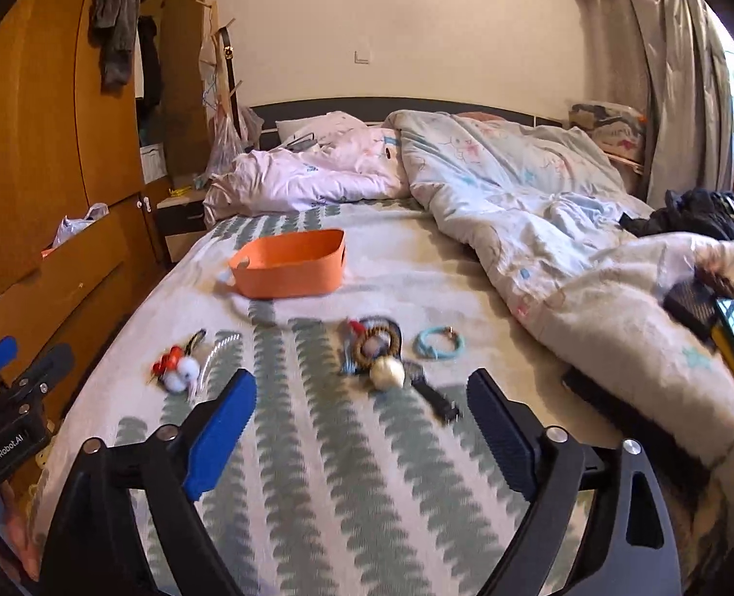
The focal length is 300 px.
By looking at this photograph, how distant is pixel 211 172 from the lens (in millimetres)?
1166

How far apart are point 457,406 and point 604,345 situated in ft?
0.603

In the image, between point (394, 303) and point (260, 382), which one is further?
point (394, 303)

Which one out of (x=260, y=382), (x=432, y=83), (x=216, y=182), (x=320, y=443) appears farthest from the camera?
(x=432, y=83)

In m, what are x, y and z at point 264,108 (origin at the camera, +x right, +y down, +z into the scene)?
(-0.577, -1.077, 1.391)

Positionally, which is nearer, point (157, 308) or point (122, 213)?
point (157, 308)

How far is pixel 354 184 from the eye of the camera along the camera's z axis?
0.913 m

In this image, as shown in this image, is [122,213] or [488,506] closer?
[488,506]

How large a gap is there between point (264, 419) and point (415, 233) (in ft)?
1.899

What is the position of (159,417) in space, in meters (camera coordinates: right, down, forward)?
(-0.246, 0.145, 0.276)

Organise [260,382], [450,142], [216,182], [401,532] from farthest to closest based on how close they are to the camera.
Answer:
[450,142] > [216,182] > [260,382] > [401,532]

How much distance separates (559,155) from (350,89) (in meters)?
1.164

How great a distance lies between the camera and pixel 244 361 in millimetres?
379

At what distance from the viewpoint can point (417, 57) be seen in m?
1.312

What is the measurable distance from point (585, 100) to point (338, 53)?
5.644 feet

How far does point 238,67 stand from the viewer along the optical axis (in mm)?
1261

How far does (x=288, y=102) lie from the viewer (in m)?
1.394

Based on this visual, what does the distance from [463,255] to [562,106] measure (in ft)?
6.084

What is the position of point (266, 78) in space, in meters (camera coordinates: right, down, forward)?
(-0.577, -1.268, 1.324)

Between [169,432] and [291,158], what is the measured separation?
3.361ft

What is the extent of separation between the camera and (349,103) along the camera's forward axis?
4.692 feet

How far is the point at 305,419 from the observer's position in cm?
28.8

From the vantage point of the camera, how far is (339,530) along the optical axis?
18.5 cm
